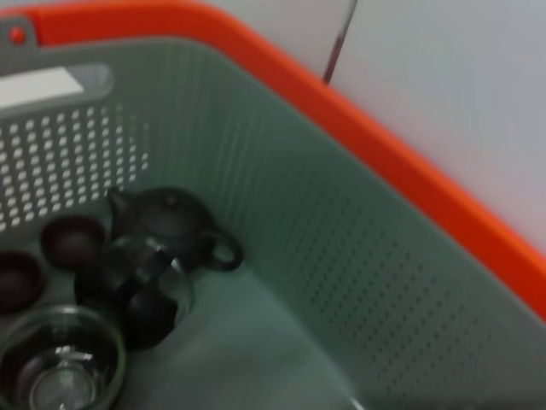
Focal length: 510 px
> Looking at this photo, is pixel (296, 129) or pixel (79, 189) farther from where the picture was taken?
pixel (79, 189)
> How far does pixel (296, 129) sit from pixel (341, 84)?
1.6 inches
> distance from camera to pixel (182, 61)?
14.1 inches
